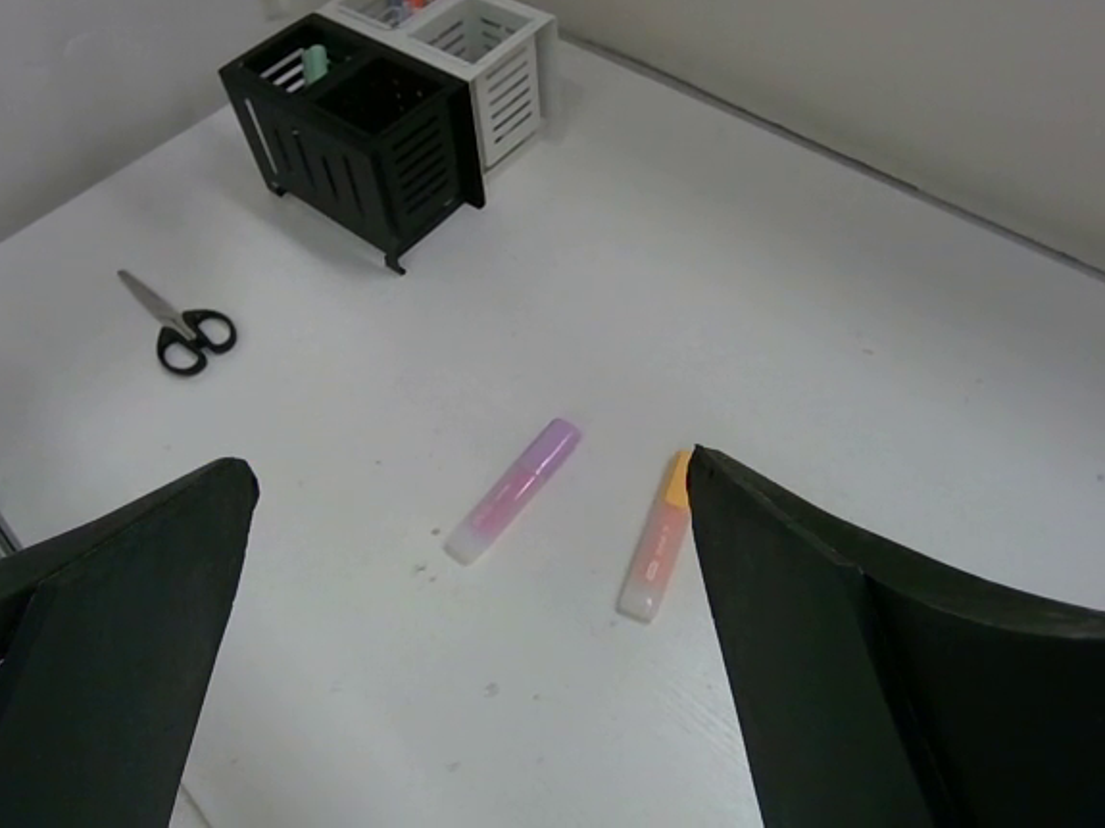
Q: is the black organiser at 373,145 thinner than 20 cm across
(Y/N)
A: Y
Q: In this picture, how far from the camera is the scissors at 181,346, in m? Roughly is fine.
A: 0.62 m
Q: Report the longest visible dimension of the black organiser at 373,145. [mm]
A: 230 mm
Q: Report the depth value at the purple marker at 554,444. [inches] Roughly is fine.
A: 21 in
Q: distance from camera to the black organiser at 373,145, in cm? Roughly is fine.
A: 55 cm
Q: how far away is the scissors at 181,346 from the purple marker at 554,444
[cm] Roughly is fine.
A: 32 cm
